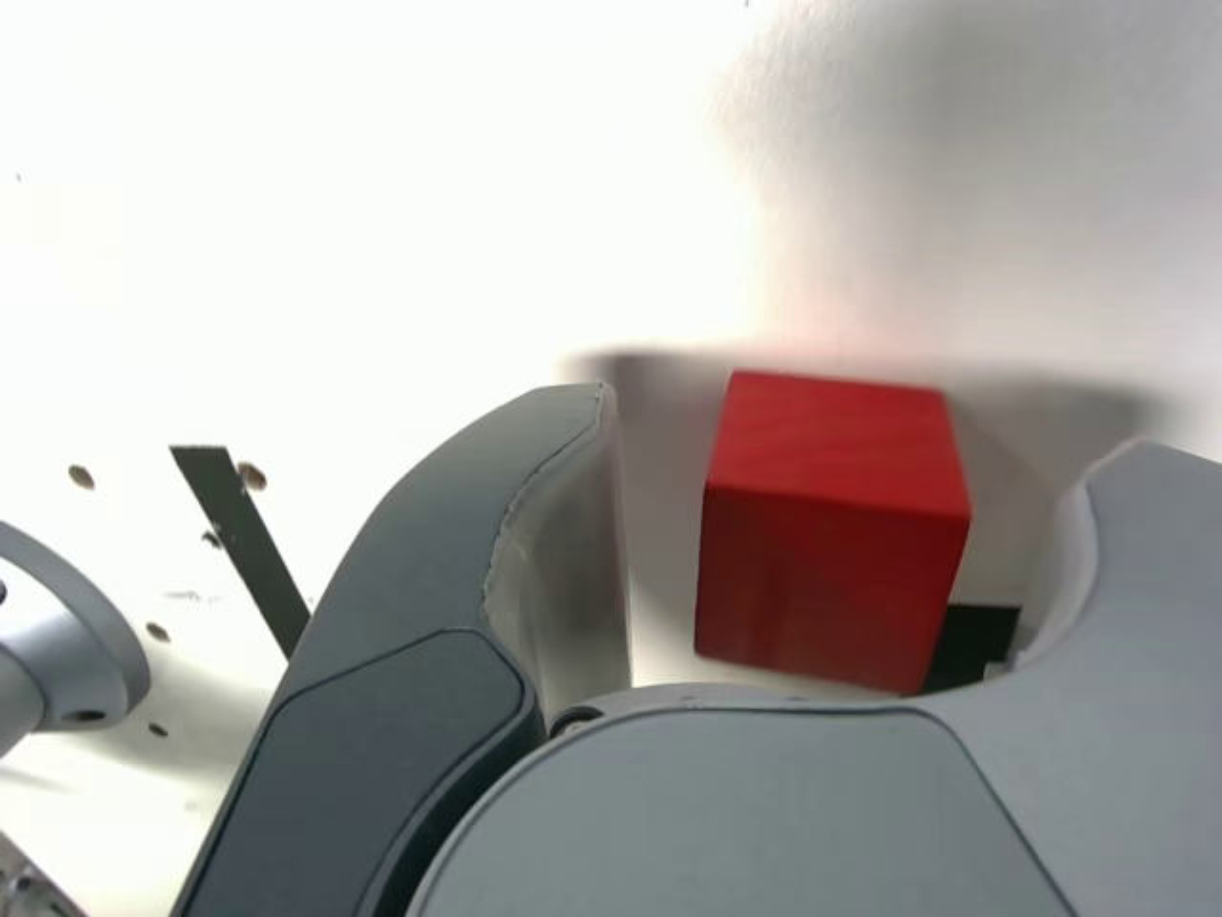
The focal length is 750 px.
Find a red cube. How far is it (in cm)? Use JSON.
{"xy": [837, 514], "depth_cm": 11.1}
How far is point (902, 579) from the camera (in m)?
0.113
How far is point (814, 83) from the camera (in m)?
0.117
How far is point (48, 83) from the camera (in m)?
0.153
